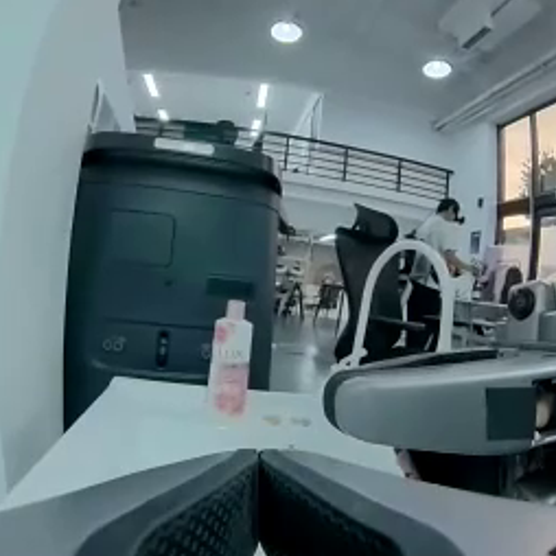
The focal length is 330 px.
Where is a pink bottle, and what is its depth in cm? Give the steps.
Position in the image: (230, 355)
Endpoints: (225, 414), (235, 301)
Apparent size = √((235 − 225)² + (414 − 301)²) = 113 px
True size ≈ 20.7 cm
Distance from the camera = focal length × true size / apparent size = 330 × 20.7 / 113 = 60.5 cm
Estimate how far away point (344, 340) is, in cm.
142.9
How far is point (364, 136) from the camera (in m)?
6.034
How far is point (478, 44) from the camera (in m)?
4.114
